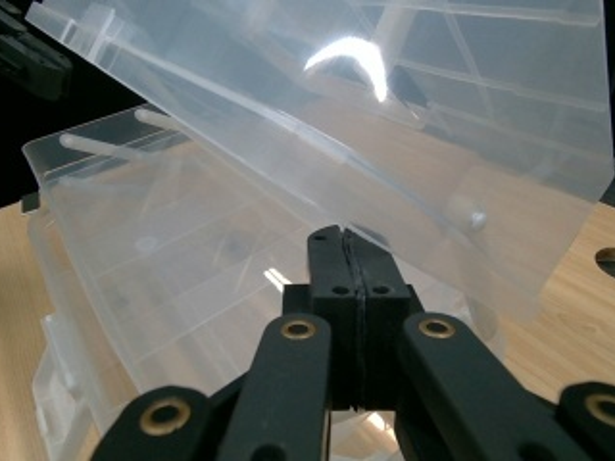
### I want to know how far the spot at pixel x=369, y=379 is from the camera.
about 0.080 meters

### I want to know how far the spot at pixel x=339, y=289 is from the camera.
about 0.082 meters

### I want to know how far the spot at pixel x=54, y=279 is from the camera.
about 0.280 meters

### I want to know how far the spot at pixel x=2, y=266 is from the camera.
about 0.444 meters

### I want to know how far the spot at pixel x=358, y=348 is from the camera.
about 0.080 meters

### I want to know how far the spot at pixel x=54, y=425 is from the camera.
about 0.242 meters

